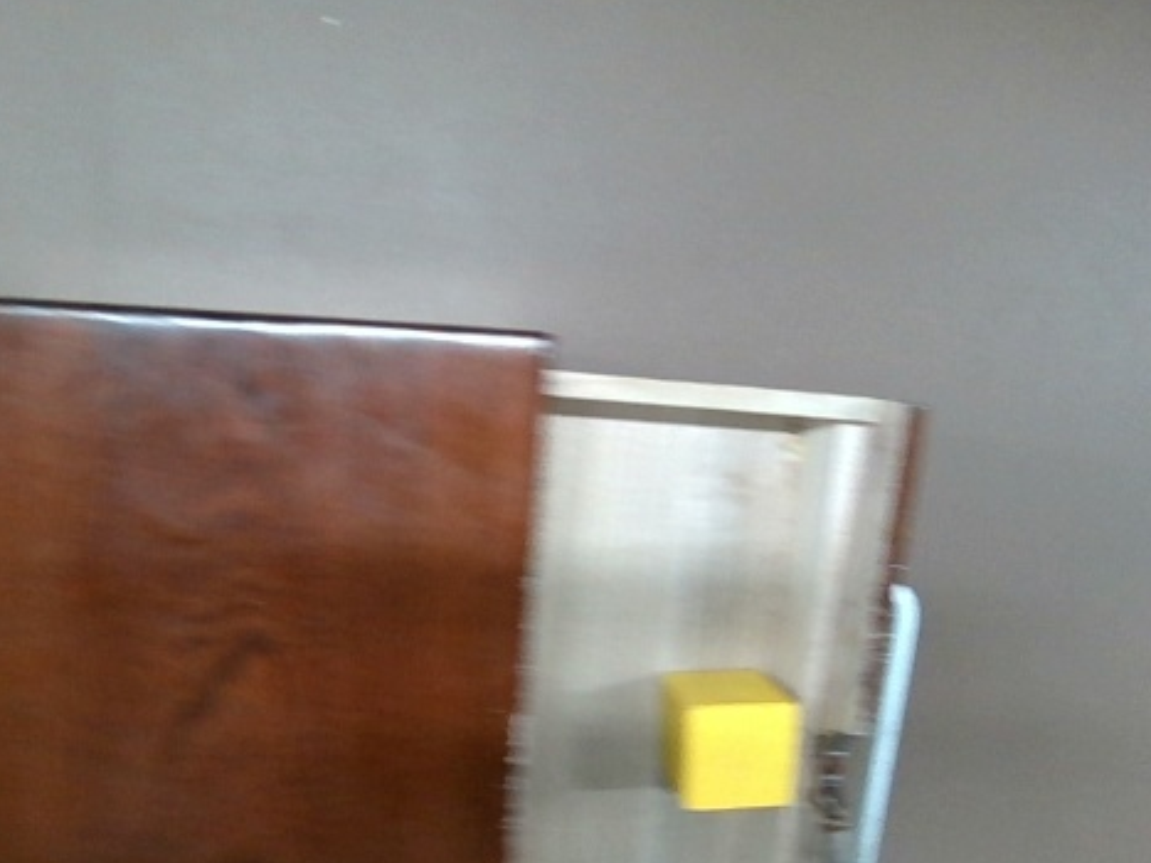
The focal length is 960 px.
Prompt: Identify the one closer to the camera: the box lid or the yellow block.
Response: Should be the box lid.

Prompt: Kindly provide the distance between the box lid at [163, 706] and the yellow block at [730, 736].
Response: Roughly 23.8 cm.

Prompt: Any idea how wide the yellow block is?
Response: About 6.1 cm across.

